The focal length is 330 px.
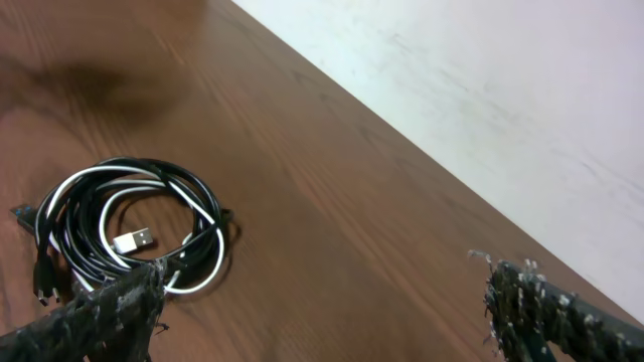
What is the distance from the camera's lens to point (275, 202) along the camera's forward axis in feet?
1.203

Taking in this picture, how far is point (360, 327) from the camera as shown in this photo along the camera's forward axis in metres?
0.289

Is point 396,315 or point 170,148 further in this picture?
point 170,148

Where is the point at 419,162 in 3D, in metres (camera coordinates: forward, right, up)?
(0.607, 0.186, 0.032)

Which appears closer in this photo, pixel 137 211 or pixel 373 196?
pixel 137 211

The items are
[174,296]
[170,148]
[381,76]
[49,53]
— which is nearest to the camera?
[174,296]

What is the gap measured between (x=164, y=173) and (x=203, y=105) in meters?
0.195

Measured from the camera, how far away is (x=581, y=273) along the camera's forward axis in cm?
53.1

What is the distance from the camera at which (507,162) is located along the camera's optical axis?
0.565m

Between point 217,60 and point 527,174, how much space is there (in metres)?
0.576

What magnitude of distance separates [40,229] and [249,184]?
18.9cm

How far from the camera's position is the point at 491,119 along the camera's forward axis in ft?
1.862

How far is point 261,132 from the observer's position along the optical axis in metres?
0.464

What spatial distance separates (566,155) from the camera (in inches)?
20.12

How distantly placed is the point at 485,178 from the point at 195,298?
0.535 meters

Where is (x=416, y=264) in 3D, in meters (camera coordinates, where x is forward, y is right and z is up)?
(0.385, 0.115, -0.101)

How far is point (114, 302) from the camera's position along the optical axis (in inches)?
3.08

